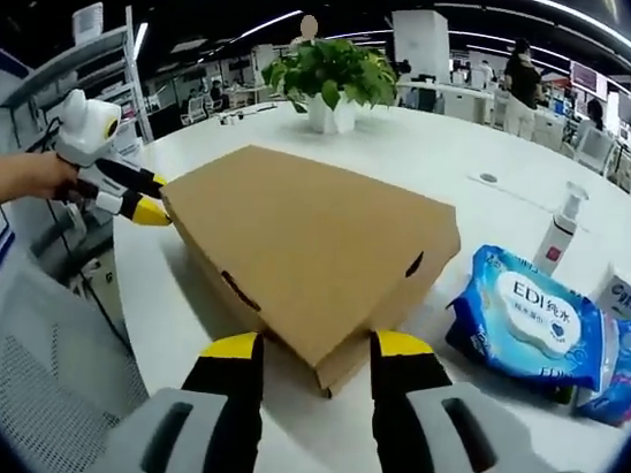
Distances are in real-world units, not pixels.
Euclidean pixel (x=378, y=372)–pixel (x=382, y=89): 65.2cm
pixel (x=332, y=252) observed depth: 13.9cm
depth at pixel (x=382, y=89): 53.7cm
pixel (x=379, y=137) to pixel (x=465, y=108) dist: 261.8cm
